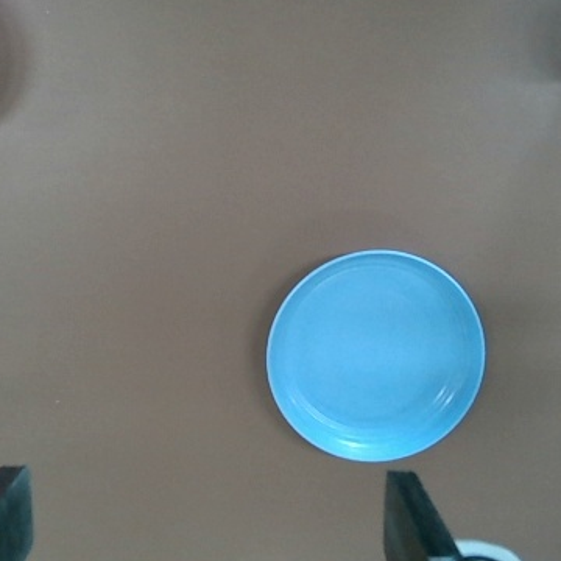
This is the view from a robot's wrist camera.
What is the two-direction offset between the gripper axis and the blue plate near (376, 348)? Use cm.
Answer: Shift 13.0 cm to the right and 6.4 cm down.
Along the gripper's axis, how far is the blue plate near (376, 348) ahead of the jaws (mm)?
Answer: Around 397 mm forward.
